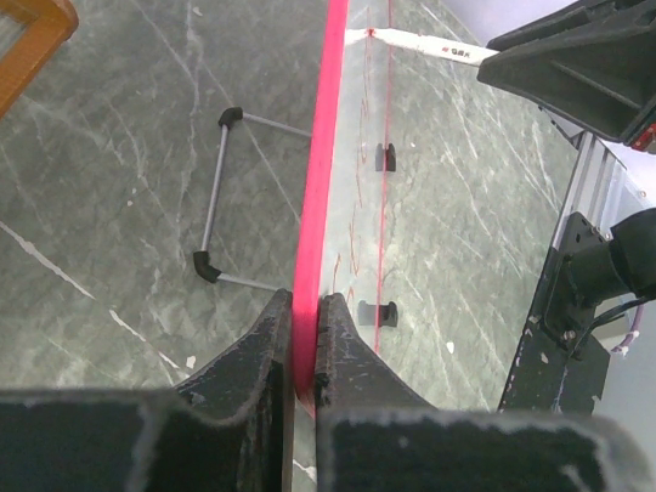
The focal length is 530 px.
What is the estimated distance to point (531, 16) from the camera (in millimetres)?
721

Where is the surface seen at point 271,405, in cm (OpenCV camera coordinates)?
(-0.8, 2.2, 7.4)

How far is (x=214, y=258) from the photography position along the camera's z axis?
0.392 metres

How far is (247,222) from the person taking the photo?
1.370 ft

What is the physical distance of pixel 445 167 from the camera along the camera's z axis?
580 millimetres

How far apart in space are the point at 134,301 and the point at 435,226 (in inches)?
12.15

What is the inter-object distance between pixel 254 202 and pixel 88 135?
132mm

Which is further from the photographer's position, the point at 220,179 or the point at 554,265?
the point at 554,265

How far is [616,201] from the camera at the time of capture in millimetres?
753

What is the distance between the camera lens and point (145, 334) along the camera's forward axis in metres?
0.348

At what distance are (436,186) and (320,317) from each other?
1.519 ft

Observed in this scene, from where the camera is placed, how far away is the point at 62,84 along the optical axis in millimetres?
379

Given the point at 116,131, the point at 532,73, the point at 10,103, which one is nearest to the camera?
the point at 532,73

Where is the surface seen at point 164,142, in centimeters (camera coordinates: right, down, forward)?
(-12.6, -8.0, 40.5)

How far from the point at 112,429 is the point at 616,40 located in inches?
10.35

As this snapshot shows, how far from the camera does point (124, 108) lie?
39.8 cm

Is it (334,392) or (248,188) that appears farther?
(248,188)

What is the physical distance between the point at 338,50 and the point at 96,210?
10.37 inches

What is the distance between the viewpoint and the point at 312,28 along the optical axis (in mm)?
540

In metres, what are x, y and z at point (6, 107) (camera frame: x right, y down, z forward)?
(-0.210, -0.091, 0.341)

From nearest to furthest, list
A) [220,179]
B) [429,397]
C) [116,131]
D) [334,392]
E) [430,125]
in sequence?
1. [334,392]
2. [116,131]
3. [220,179]
4. [429,397]
5. [430,125]

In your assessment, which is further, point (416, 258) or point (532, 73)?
point (416, 258)

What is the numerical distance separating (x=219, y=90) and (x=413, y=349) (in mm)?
282
